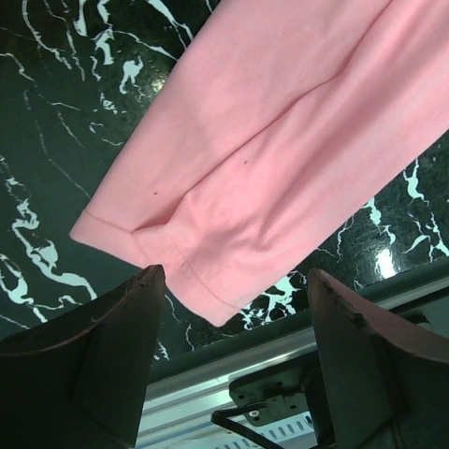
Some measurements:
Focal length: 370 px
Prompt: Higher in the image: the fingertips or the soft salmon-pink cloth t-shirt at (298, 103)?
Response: the soft salmon-pink cloth t-shirt at (298, 103)

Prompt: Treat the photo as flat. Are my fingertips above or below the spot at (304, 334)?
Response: above

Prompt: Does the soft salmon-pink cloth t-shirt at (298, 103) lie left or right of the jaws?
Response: right

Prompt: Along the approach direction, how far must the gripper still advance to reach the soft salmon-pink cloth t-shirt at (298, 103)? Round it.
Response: 5 in

